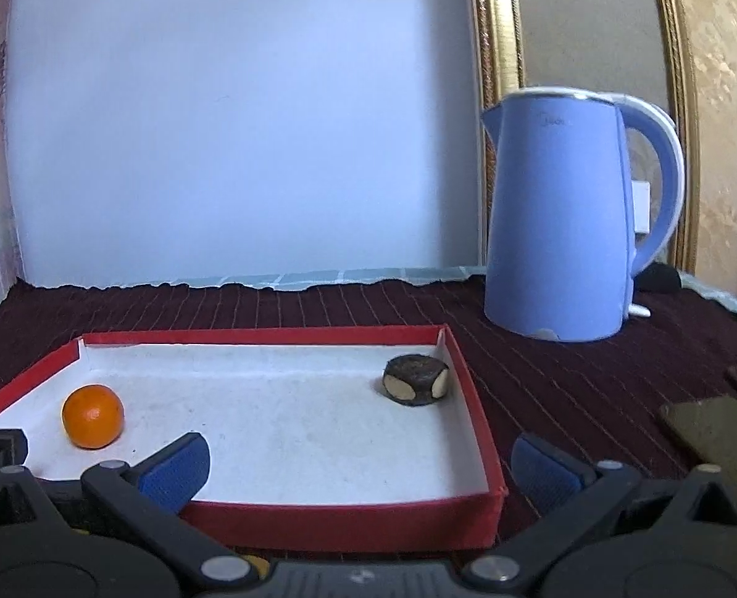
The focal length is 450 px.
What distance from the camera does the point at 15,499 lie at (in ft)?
0.212

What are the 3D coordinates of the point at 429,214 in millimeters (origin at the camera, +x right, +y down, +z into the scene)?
(119, -164, 880)

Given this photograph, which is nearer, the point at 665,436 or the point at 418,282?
the point at 665,436

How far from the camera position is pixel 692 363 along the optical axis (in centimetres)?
32.6

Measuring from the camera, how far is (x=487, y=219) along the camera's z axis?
2.465 ft

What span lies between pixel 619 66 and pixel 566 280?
543mm

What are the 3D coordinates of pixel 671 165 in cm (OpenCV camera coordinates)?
(28.9, -13.2, 35.8)

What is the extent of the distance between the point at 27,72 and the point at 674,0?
1.527 meters

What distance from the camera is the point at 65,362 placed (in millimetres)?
326

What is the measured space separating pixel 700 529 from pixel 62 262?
130.3cm

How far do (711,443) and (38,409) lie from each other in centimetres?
46.7

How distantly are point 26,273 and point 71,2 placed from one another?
0.768m

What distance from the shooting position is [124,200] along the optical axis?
3.132ft

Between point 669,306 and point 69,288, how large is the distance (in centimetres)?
90.1

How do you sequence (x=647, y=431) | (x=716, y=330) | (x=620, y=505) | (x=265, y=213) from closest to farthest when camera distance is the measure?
(x=620, y=505), (x=647, y=431), (x=716, y=330), (x=265, y=213)

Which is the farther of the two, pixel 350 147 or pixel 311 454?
pixel 350 147

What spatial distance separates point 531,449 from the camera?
0.113m

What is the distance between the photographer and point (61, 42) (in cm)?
85.8

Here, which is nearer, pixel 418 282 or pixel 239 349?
pixel 239 349

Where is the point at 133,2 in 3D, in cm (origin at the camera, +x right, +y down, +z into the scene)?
(-54.8, -71.4, 81.7)

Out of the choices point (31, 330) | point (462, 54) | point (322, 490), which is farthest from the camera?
point (462, 54)

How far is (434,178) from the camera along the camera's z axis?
2.816 ft

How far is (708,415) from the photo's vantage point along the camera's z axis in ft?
0.779
